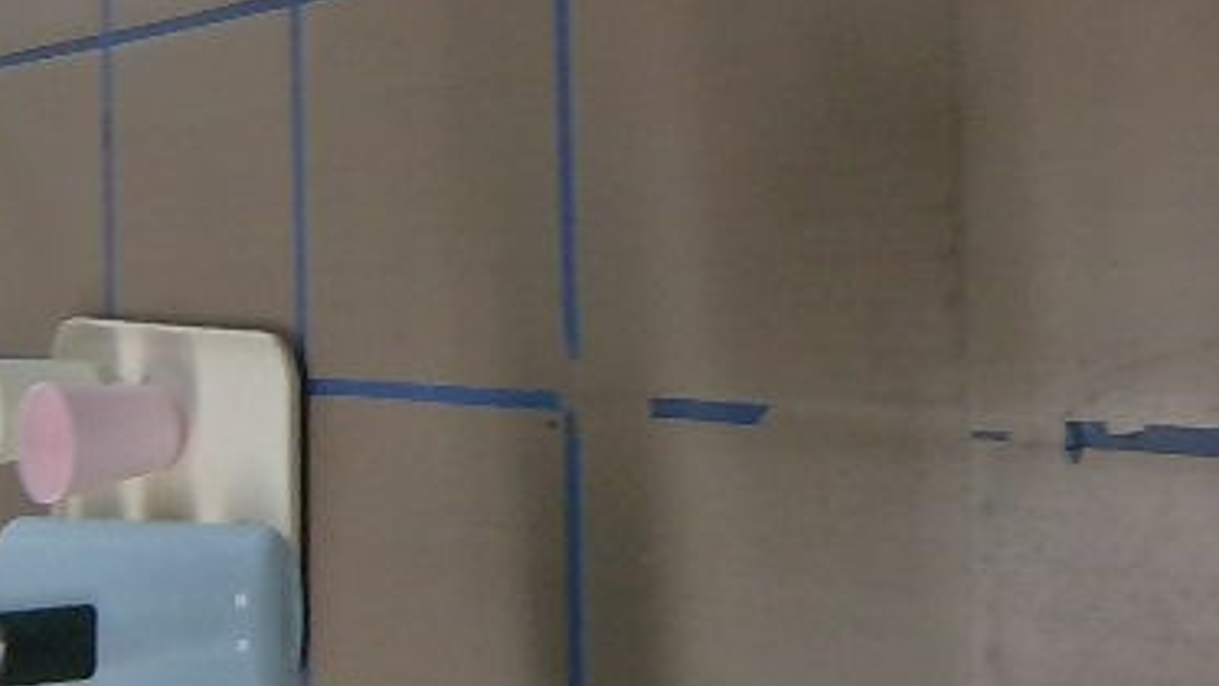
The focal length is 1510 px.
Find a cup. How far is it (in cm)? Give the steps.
Pixel: (86, 436)
Endpoints: (17, 442), (181, 442)
Apparent size = 181 - 17 = 164 px
True size ≈ 10.3 cm
Depth = focal length × true size / apparent size = 1510 × 10.3 / 164 = 94.8 cm
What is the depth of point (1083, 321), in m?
0.59
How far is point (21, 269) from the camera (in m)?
1.18
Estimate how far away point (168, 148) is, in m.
1.04
